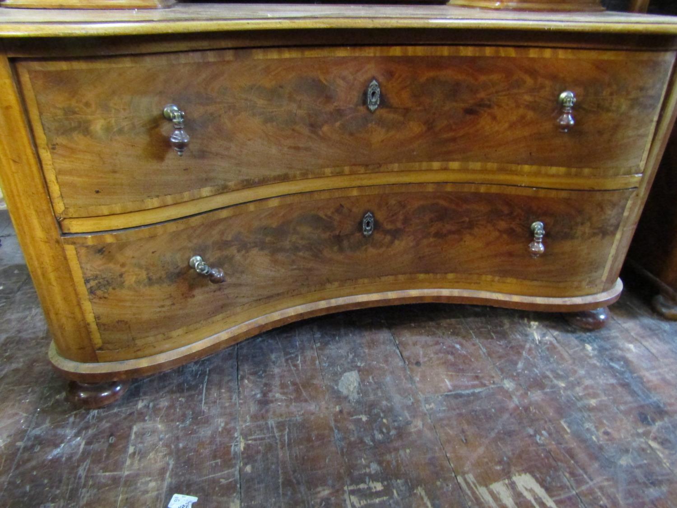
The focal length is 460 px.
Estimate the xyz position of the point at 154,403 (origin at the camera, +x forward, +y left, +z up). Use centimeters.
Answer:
(94, 38, -30)

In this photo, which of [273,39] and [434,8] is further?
[434,8]

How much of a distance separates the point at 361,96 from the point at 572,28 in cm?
37

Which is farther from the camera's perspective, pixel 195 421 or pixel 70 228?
pixel 195 421

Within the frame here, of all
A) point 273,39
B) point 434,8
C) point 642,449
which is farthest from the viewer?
point 434,8

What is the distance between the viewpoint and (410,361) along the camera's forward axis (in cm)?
105

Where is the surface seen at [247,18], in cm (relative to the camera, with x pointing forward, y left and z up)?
(69, 14, 35)

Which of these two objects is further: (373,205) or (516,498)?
(373,205)

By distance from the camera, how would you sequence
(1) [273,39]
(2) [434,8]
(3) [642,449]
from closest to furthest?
(1) [273,39]
(3) [642,449]
(2) [434,8]

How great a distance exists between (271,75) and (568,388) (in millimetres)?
864

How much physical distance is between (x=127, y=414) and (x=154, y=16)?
72 centimetres

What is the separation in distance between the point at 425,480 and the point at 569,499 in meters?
0.24

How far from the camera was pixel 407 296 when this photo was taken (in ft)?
3.51

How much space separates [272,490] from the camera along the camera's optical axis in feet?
2.58

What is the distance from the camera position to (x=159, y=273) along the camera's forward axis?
2.68ft

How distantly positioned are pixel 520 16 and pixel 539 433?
78 cm

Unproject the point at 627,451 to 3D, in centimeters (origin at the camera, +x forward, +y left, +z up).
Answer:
(86, -54, -37)

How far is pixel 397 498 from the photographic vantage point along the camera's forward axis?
78cm

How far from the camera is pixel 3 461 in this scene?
821 millimetres

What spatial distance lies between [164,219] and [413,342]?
64 cm

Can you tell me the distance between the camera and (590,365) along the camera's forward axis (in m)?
1.04

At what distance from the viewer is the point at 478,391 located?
98 cm

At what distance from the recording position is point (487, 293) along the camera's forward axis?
3.56 feet
